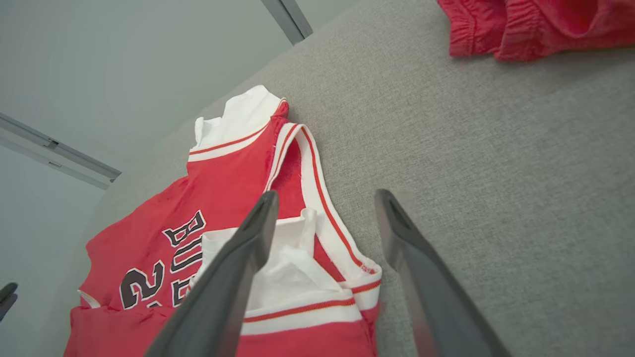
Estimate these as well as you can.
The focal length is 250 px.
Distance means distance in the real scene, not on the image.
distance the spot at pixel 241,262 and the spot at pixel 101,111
42.8 inches
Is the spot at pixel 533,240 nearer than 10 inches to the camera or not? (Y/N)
Y
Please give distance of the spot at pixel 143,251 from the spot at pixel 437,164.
13.5 inches
